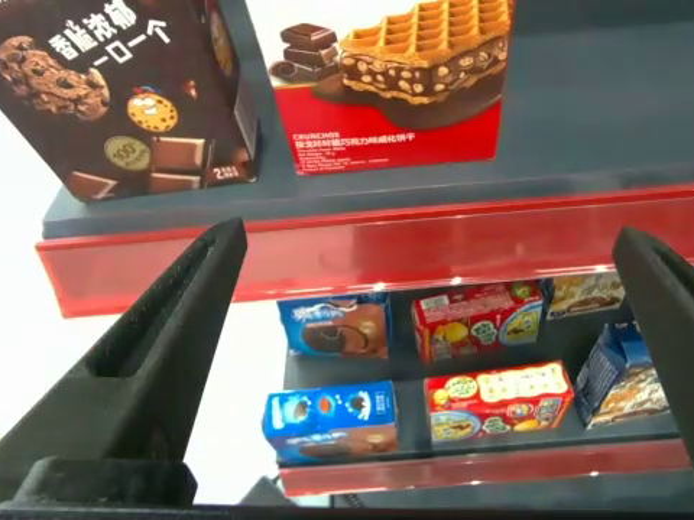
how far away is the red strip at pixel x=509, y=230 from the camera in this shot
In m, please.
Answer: 0.205 meters
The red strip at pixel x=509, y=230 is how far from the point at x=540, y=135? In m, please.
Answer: 0.053 meters
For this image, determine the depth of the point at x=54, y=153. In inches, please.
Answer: 8.3 inches
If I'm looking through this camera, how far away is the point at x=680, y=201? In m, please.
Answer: 0.194 meters
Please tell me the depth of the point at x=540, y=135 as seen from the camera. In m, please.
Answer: 0.219 meters
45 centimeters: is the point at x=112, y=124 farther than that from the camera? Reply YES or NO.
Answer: NO
